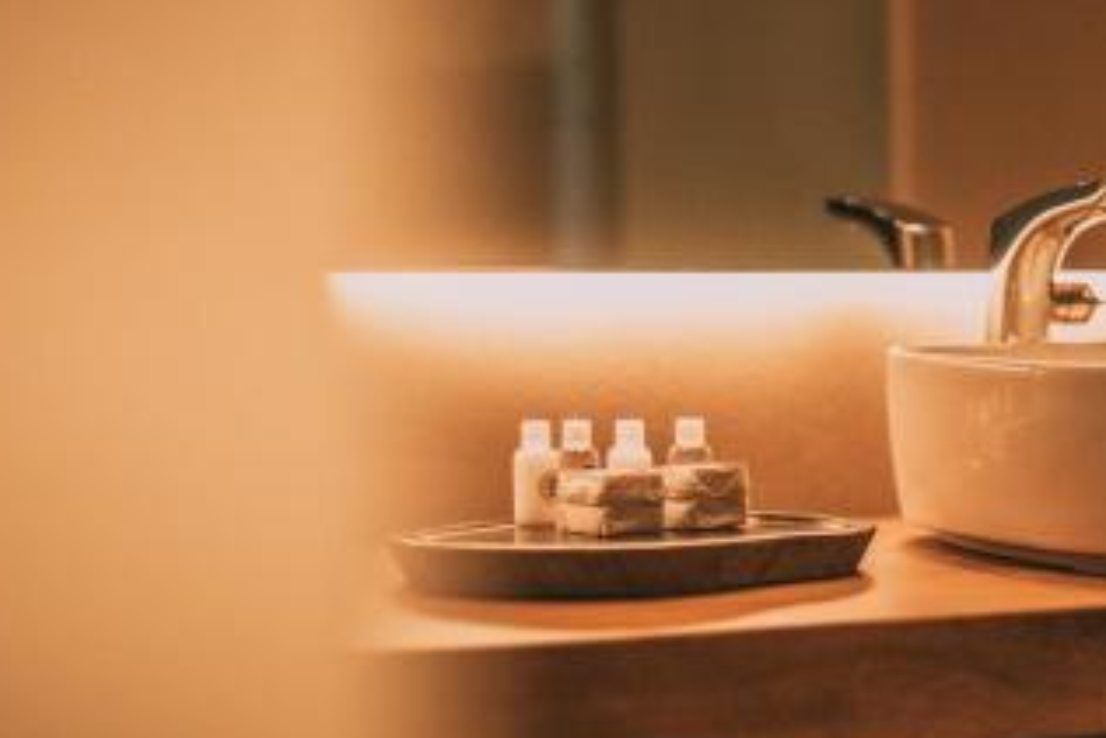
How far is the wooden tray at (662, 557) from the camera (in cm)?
116.5
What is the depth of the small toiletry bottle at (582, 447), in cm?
137.3
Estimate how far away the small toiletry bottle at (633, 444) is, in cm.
137.0
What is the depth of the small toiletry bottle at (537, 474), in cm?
135.2
